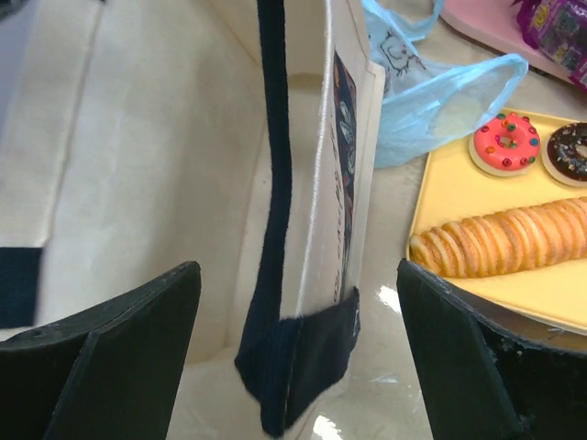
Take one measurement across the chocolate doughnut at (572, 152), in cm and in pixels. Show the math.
True span ≈ 6.1 cm
Edge pixels: (564, 126), (564, 184)
Span in the image = 184 − 126 = 58 px
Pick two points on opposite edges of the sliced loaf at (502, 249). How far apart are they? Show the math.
True span ≈ 6.0 cm
Edge pixels: (496, 213), (507, 273)
Span in the image = √((507 − 496)² + (273 − 213)²) = 61 px
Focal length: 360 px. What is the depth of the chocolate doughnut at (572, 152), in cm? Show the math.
Distance from the camera = focal length × true span ÷ span in the image = 360 × 6.1 ÷ 58 = 37.9 cm
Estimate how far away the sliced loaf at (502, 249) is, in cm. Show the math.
Distance from the camera = focal length × true span ÷ span in the image = 360 × 6.0 ÷ 61 = 35.4 cm
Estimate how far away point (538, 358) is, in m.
0.061
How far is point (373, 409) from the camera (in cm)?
33.9
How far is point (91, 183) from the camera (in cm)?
21.2
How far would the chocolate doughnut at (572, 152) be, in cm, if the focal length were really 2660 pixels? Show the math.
Distance from the camera = focal length × true span ÷ span in the image = 2660 × 6.1 ÷ 58 = 279.8 cm
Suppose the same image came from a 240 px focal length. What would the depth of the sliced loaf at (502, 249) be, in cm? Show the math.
Distance from the camera = focal length × true span ÷ span in the image = 240 × 6.0 ÷ 61 = 23.6 cm
